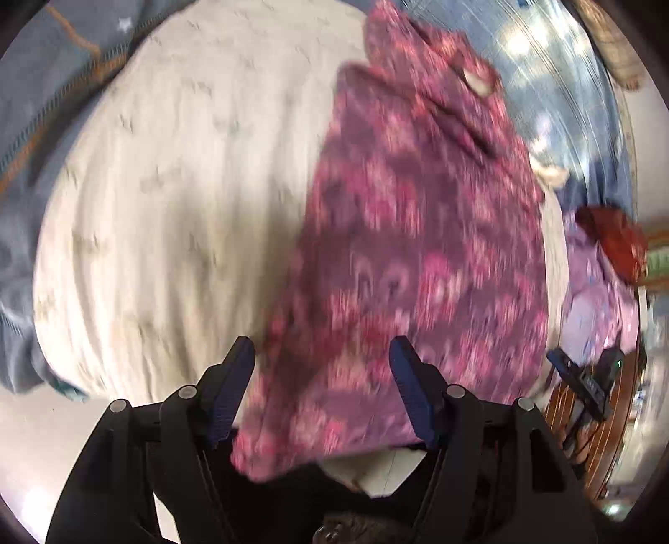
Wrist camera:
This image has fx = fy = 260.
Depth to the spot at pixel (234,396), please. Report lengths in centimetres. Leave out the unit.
9.5
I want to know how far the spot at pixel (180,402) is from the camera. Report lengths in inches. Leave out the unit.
2.9
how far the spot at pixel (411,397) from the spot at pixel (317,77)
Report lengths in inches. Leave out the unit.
10.0
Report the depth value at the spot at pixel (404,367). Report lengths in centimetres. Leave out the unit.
9.7
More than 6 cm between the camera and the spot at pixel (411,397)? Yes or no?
Yes
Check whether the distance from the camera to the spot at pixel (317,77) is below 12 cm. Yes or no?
No
